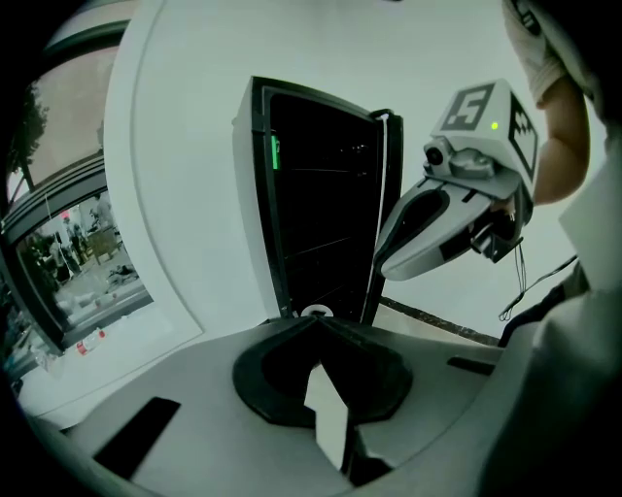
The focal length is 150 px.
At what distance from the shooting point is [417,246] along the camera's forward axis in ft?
0.322

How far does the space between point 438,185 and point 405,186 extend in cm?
66.5

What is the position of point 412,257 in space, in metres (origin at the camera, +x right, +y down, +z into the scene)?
(0.073, 0.008, 0.099)

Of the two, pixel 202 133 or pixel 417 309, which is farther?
pixel 417 309

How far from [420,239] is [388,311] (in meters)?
1.029

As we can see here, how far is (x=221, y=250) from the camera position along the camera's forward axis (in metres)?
0.527

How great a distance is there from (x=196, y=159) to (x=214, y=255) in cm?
35.7

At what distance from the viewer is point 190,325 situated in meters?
0.463

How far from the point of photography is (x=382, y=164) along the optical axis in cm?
37.6

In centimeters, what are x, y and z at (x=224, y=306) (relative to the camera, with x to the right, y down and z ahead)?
(-42.0, 27.6, 59.4)

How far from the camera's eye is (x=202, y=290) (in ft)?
1.647

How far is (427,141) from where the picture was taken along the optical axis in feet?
1.618

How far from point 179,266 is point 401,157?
0.808 meters

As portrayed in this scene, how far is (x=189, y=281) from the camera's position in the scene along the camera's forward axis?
453mm

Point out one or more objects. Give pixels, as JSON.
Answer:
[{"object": "dark fridge", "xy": [321, 195]}]

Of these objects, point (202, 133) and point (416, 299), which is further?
point (416, 299)

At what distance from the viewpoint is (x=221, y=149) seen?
413 millimetres

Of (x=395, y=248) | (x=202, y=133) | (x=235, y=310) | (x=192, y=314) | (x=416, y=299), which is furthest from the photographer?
(x=416, y=299)
